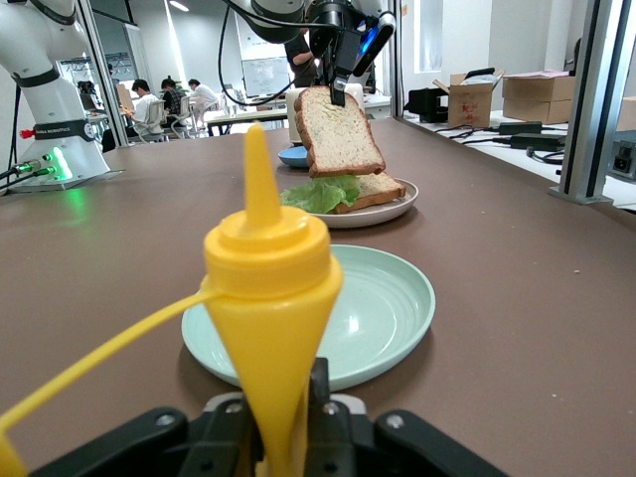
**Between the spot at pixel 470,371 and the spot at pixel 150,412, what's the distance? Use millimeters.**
roughly 208 mm

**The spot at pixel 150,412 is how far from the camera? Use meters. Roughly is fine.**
roughly 0.11 m

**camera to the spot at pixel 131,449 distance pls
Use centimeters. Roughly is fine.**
roughly 10 cm

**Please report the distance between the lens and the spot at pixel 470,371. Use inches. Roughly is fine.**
roughly 10 in

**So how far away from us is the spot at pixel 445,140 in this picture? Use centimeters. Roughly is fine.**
roughly 105 cm

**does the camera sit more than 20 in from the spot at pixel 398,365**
no

